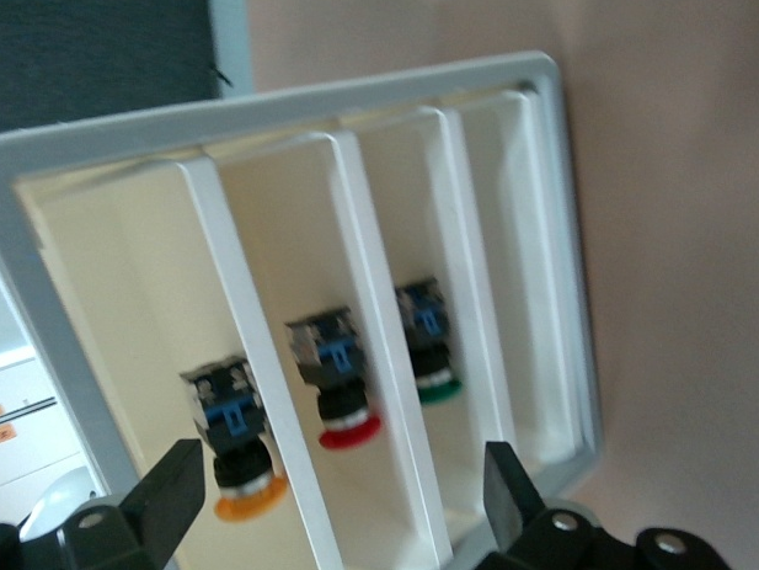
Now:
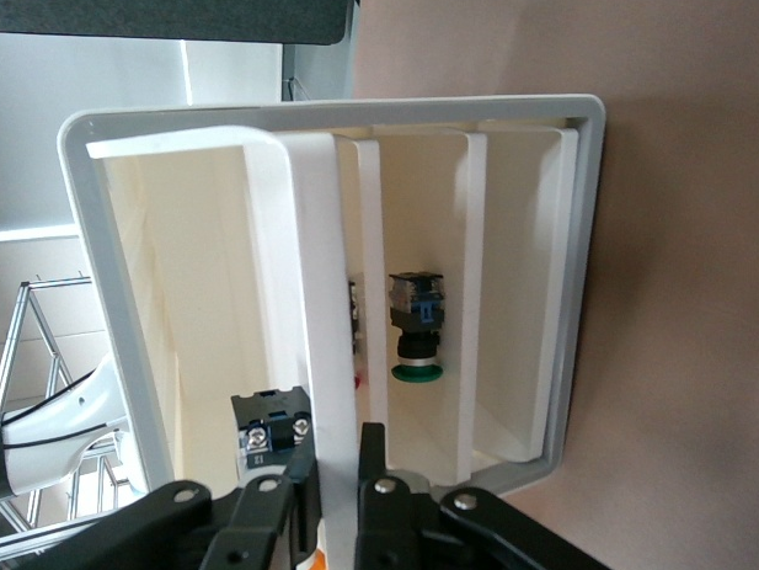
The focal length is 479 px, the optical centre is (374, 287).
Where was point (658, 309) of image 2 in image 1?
[671, 249]
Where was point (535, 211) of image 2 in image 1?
[510, 189]
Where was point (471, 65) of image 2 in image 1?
[392, 74]
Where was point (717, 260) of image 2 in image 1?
[723, 179]
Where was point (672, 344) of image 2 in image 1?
[697, 279]
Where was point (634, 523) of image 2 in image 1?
[708, 484]
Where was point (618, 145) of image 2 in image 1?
[578, 102]
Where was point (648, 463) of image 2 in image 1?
[706, 413]
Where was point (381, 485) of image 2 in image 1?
on the gripper
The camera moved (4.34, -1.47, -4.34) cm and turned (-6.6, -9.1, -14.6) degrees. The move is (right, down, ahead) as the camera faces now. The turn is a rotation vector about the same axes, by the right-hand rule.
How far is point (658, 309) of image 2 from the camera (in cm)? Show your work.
In image 1: (671, 249)
Lens distortion: small
Without the rotation = (671, 249) rotated by (6.6, 9.1, 14.6) degrees = (798, 282)
Parallax in x = 798 − 658 = 140 px
Pixels from centre = 798 − 374 = 424 px
Depth = (focal length × move right − pixels from centre × move ahead) / parallax = (479 × 4.34 − 424 × (-4.34)) / 140 = (2078.86 − (-1840.16)) / 140 = 3919.02 / 140 = 28.0 cm
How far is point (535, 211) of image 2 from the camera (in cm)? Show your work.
In image 1: (510, 189)
Lens distortion: small
Without the rotation = (510, 189) rotated by (6.6, 9.1, 14.6) degrees = (632, 174)
Parallax in x = 632 − 535 = 97 px
Pixels from centre = 632 − 374 = 258 px
Depth = (focal length × move right − pixels from centre × move ahead) / parallax = (479 × 4.34 − 258 × (-4.34)) / 97 = (2078.86 − (-1119.72)) / 97 = 3198.58 / 97 = 33.0 cm
